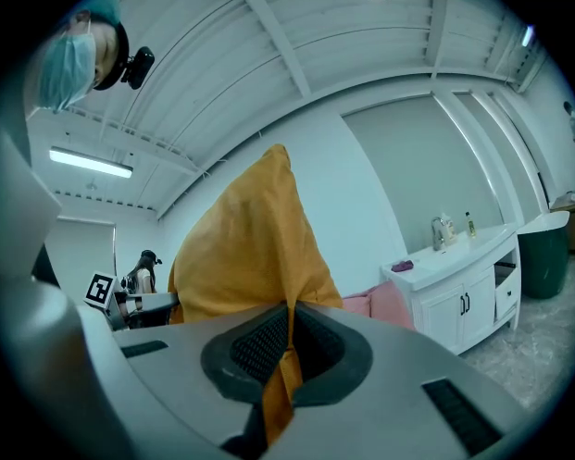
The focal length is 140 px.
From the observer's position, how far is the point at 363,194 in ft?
3.694

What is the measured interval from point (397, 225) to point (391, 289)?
77.7 centimetres

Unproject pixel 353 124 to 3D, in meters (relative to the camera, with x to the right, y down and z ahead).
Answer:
(0.762, -1.241, 1.319)

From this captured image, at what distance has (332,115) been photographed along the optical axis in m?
1.305

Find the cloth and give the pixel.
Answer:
(283, 366)

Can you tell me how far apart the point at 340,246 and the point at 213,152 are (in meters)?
2.108

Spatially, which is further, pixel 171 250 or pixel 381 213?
pixel 171 250

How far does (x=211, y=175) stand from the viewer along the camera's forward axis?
6.598 ft

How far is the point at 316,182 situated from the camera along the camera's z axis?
131.4 cm

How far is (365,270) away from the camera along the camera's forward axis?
1054 millimetres

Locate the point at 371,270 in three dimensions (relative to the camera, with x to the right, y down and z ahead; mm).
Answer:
(701, 339, 1032)

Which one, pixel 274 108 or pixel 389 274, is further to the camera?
pixel 274 108

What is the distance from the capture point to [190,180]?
1991 mm

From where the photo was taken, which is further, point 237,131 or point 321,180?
point 237,131

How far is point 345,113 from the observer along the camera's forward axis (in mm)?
1355

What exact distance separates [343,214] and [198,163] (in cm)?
222.5

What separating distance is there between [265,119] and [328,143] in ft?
2.787

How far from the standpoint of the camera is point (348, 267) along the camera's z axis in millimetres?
1114
